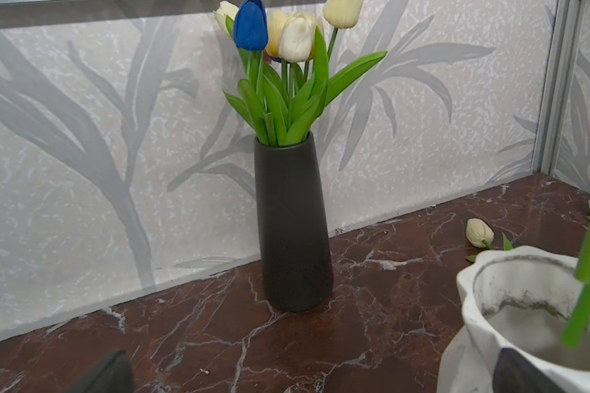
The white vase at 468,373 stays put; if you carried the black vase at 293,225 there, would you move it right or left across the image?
right
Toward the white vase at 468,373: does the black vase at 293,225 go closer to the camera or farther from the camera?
closer
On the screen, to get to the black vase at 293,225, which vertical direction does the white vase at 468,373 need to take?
up
